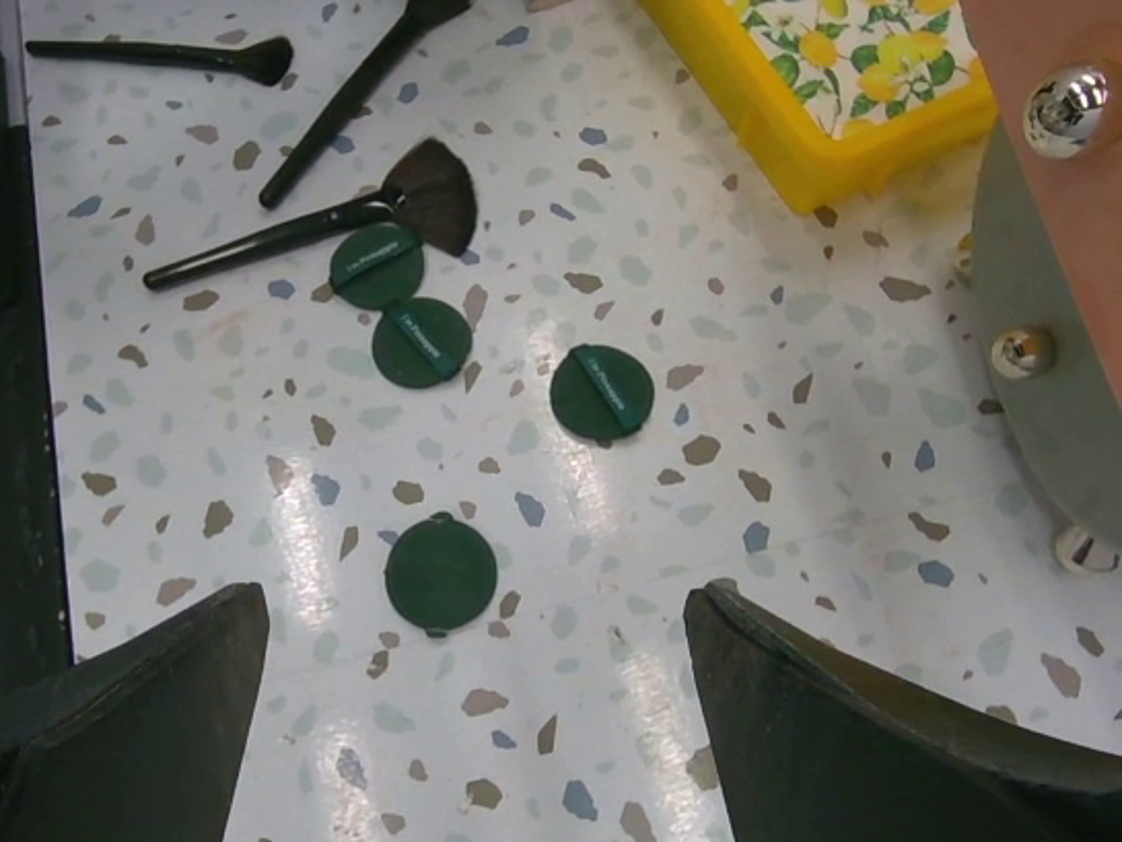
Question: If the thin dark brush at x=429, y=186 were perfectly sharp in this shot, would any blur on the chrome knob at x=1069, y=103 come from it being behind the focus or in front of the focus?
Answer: In front of the focus

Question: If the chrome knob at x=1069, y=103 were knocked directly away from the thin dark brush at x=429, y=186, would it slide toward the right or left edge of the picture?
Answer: Right

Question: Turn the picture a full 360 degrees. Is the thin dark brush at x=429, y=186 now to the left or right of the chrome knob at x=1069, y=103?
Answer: Left

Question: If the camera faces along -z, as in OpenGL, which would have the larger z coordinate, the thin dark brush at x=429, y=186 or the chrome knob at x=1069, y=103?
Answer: The chrome knob

